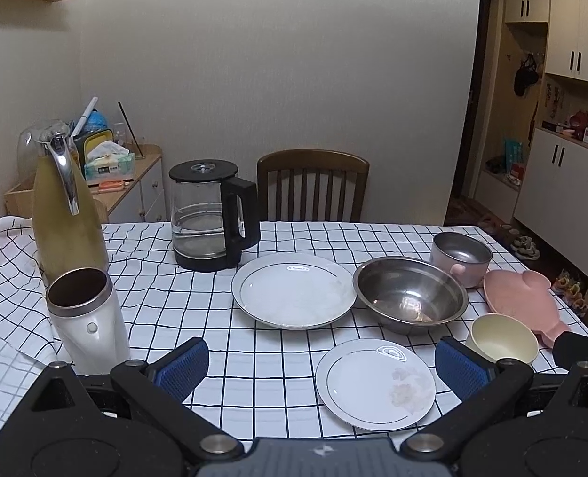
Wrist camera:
Seen from the camera, the point at [345, 208] lies at a depth of 150 cm.
Seen from the camera, the point at [108, 352] lies at a depth of 33 cm.
Seen from the camera, the point at [293, 174] lies at a depth of 141 cm.
